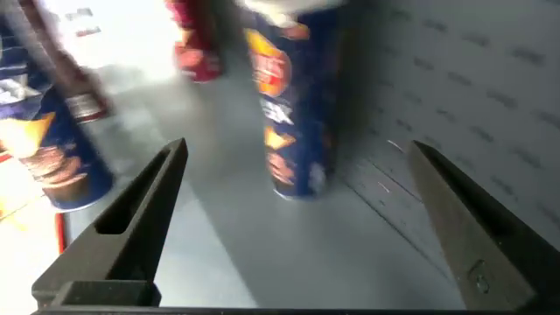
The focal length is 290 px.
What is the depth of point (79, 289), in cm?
6.0
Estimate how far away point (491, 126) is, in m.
0.18
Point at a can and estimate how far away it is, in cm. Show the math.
Location: (197, 57)
Endpoints: (175, 42), (216, 35)
Size in pixels = sqrt((216 - 175)^2 + (42 - 35)^2) = 42 px
Real size ≈ 7.0 cm
Distance = focal length * real size / size in pixels = 290 * 7.0 / 42 = 48.3 cm
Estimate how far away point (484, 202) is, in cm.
8.6
